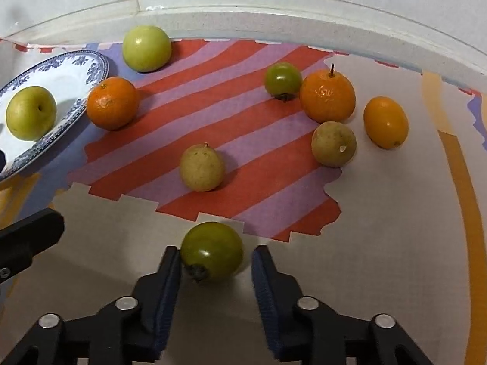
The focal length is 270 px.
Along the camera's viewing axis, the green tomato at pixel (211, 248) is 11 cm out.
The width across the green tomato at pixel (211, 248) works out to 3 cm.
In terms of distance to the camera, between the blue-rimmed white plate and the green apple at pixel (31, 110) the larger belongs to the blue-rimmed white plate.
